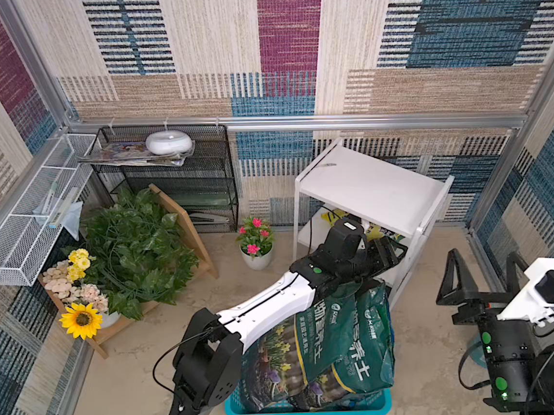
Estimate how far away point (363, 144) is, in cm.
103.8
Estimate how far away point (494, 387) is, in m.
0.459
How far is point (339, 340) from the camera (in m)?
0.677
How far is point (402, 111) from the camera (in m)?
0.960
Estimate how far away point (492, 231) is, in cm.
116.8
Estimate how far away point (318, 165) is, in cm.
87.5
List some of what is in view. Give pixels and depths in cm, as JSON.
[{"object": "white round device", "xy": [161, 141], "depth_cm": 90.2}, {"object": "white three-tier shelf", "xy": [393, 197], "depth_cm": 81.1}, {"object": "teal plastic basket", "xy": [241, 405], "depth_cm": 83.1}, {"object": "magazine on black shelf", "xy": [132, 154], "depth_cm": 90.6}, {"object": "black wire shelf", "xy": [185, 163], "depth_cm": 85.0}, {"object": "wooden plant stand", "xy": [204, 261], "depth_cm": 102.5}]
